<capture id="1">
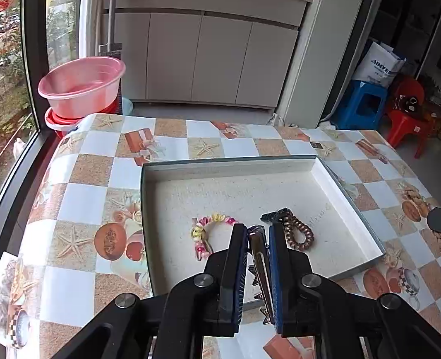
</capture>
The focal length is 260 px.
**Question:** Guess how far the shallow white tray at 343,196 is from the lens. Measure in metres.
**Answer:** The camera is 0.360 m from the shallow white tray at 343,196.

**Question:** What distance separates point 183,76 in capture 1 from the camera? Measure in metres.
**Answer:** I'd estimate 1.444 m.

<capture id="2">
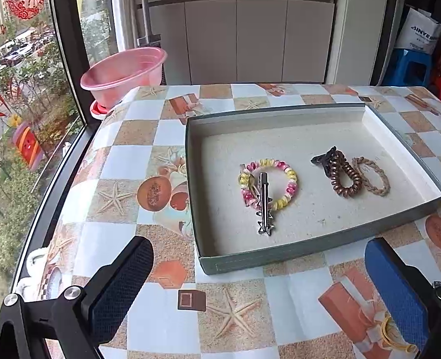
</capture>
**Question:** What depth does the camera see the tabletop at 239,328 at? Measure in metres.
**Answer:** 0.189 m.

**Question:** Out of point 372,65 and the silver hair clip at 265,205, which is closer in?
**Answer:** The silver hair clip at 265,205 is closer.

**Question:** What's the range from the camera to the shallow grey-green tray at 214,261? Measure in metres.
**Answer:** It's 0.204 m away.

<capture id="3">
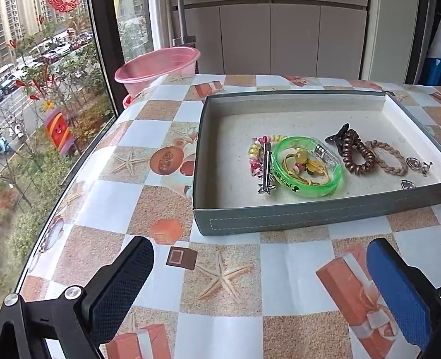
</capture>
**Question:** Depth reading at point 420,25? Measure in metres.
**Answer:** It's 0.879 m away.

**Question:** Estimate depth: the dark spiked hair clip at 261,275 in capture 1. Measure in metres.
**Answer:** It's 0.112 m away.

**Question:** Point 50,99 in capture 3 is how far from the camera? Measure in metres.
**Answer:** Roughly 0.752 m.

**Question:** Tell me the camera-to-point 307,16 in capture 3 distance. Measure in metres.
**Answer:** 1.116 m from the camera.

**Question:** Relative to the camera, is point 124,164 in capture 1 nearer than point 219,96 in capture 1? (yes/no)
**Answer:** Yes

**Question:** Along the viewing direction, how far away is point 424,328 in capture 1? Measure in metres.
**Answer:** Maybe 0.043 m.

